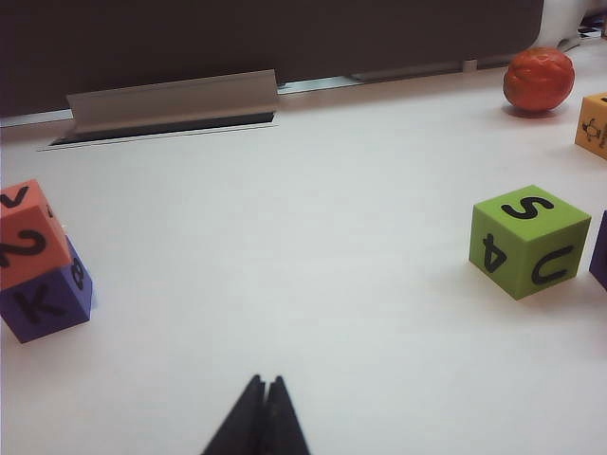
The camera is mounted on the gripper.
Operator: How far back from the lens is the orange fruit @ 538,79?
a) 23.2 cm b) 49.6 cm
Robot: b
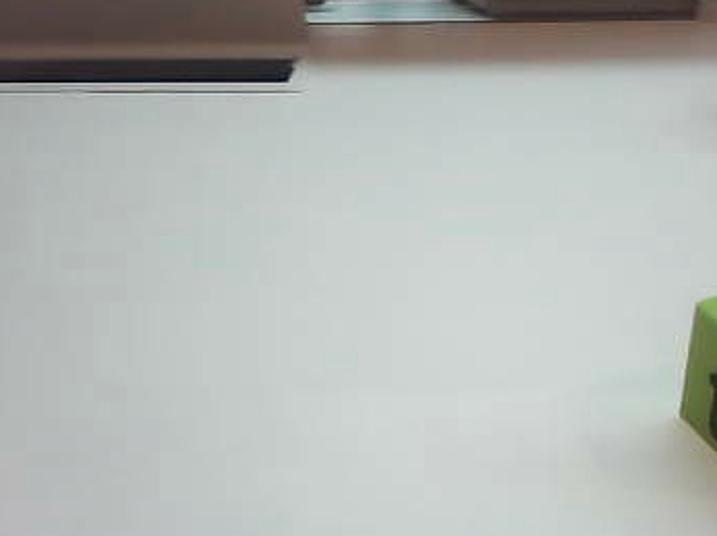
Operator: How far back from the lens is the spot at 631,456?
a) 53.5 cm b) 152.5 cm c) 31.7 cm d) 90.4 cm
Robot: c
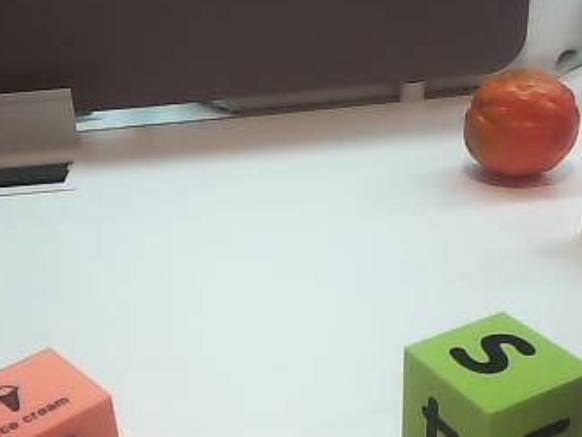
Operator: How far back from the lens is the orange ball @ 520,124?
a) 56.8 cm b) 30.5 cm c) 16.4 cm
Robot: a
